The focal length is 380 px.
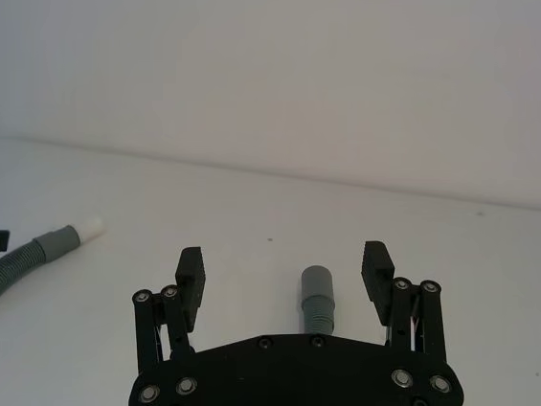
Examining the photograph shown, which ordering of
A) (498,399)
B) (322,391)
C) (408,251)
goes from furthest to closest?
(408,251)
(498,399)
(322,391)

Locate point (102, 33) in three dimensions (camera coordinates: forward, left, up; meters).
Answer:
(0.525, 0.235, 0.238)

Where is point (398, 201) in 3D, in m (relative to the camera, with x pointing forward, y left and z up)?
(0.501, -0.171, 0.002)

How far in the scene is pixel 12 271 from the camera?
1.129 ft

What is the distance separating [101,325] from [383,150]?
399mm

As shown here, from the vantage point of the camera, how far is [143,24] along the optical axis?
50.6cm

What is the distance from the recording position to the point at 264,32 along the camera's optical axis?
473 mm

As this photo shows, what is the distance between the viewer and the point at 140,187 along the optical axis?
0.527m

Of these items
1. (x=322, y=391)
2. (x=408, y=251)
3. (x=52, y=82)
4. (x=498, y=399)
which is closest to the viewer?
(x=322, y=391)

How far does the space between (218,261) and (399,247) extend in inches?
7.83

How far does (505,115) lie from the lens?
455 millimetres

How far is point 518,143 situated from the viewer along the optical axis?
1.538 feet

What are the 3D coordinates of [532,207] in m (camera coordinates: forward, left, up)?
(0.503, -0.353, -0.006)

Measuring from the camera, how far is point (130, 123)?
0.591 m

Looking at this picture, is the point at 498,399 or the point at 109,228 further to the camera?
the point at 109,228

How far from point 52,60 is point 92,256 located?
1.143 feet

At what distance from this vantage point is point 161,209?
48.2 centimetres

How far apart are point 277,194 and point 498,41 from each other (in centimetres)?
31.1

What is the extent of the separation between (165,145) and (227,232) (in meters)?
0.230

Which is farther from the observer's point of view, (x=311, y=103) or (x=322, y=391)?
(x=311, y=103)

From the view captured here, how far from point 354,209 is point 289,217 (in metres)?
0.088

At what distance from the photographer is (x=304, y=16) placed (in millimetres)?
453

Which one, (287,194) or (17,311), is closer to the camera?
(17,311)
